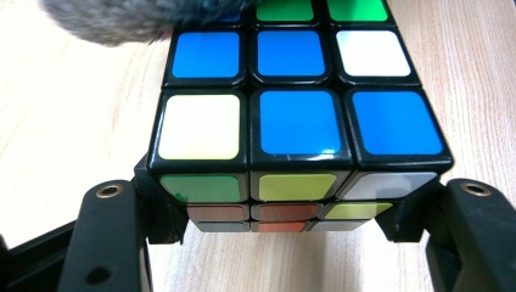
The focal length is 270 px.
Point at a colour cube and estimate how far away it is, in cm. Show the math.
Pixel: (298, 142)
Opposite edges: (156, 116), (433, 116)
Size in pixels = 433 − 156 = 277 px
Real size ≈ 7.1 cm
Depth = focal length × real size / size in pixels = 270 × 7.1 / 277 = 6.9 cm
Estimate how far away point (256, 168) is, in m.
0.06
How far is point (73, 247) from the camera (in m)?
0.05
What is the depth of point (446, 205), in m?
0.07
